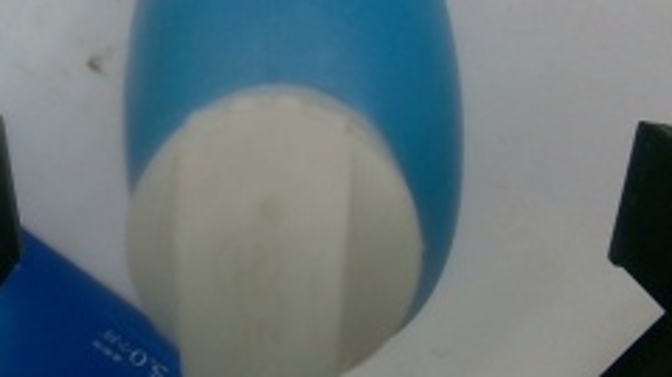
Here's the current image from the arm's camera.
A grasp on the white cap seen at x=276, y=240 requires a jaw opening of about 1.2 in.
